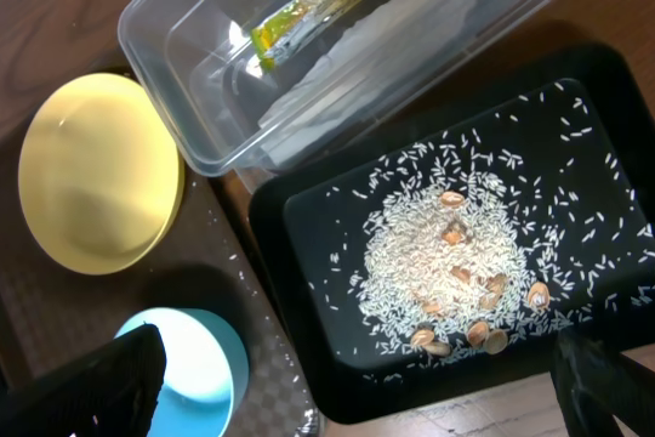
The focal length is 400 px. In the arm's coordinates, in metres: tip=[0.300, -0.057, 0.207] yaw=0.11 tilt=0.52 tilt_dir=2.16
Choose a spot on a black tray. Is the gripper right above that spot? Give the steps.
Black tray: at (292, 214)
Where the gripper would land: (425, 271)
Error right in the picture ≈ -0.109 m
Error up in the picture ≈ 0.043 m
Picture right, in the arm's axes = (cos(yaw), sin(yaw)) = (cos(0.11), sin(0.11)) = (0.994, 0.110)
Picture up, in the arm's axes = (-sin(yaw), cos(yaw)) = (-0.110, 0.994)
Move = error right · picture right + error up · picture up = -0.109 · (0.994, 0.110) + 0.043 · (-0.110, 0.994) = (-0.113, 0.031) m
Target = tip + move = (0.300, -0.057) + (-0.113, 0.031) = (0.187, -0.026) m
Length of the move = √((-0.113)² + 0.031²) = 0.117 m
Lined up (within 0.02 m)? 0.117 ≥ 0.02, so no
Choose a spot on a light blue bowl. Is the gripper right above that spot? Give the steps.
Light blue bowl: at (199, 399)
Where the gripper would land: (425, 271)
Error right in the picture ≈ -0.200 m
Error up in the picture ≈ -0.124 m
Picture right, in the arm's axes = (cos(yaw), sin(yaw)) = (cos(0.11), sin(0.11)) = (0.994, 0.110)
Picture up, in the arm's axes = (-sin(yaw), cos(yaw)) = (-0.110, 0.994)
Move = error right · picture right + error up · picture up = -0.200 · (0.994, 0.110) + (-0.124) · (-0.110, 0.994) = (-0.185, -0.145) m
Target = tip + move = (0.300, -0.057) + (-0.185, -0.145) = (0.115, -0.202) m
Length of the move = √((-0.185)² + (-0.145)²) = 0.235 m
Lined up (within 0.02 m)? 0.235 ≥ 0.02, so no
